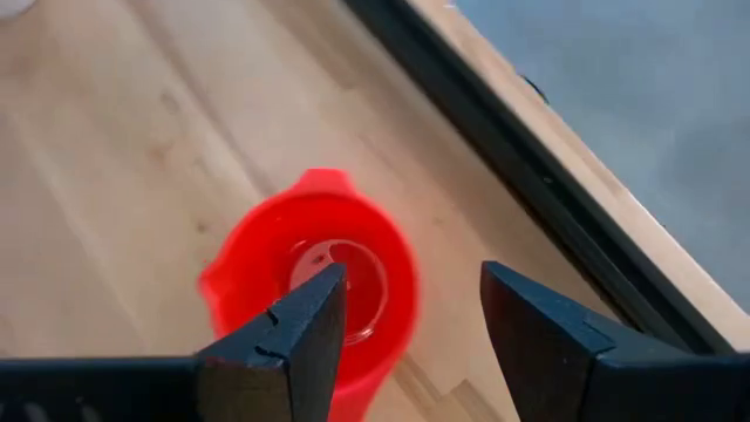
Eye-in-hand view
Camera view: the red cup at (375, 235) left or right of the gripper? left
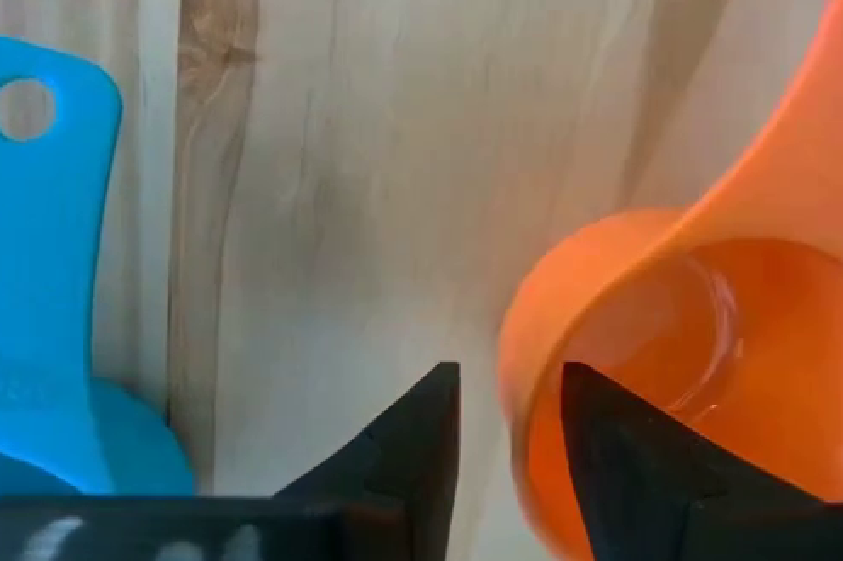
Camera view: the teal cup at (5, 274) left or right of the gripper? left
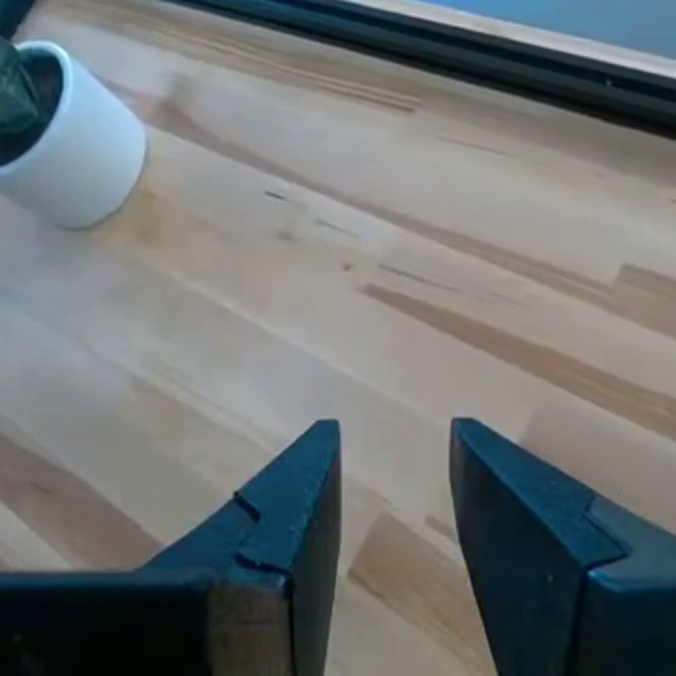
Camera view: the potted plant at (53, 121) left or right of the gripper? left
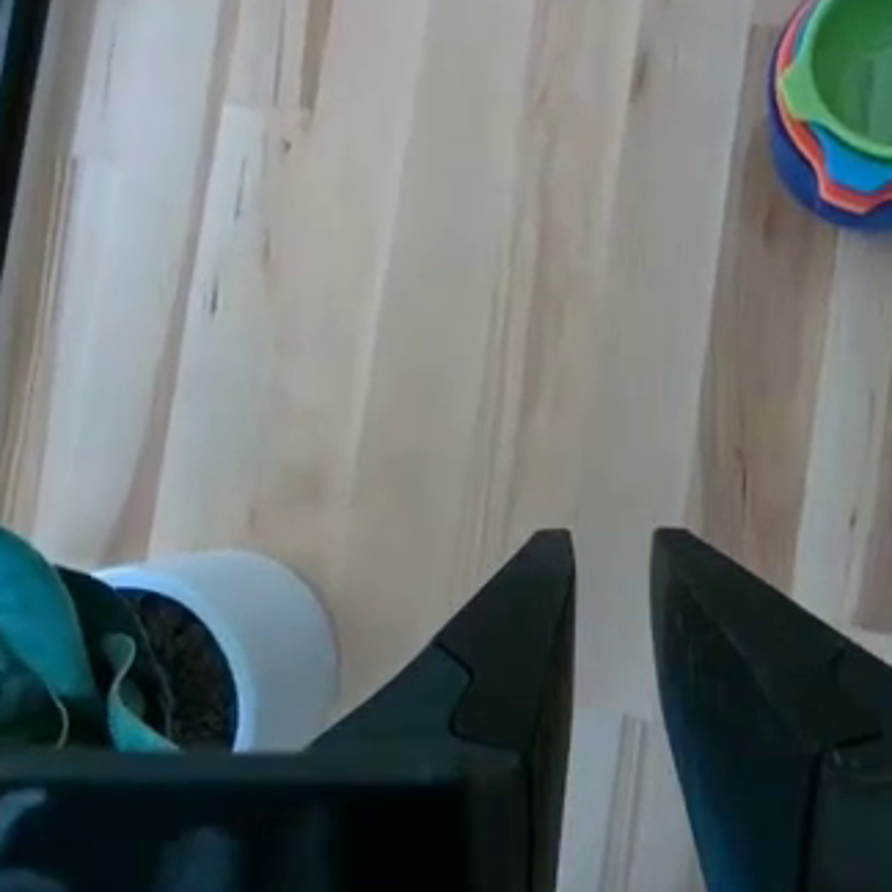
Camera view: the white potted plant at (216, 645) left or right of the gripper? left
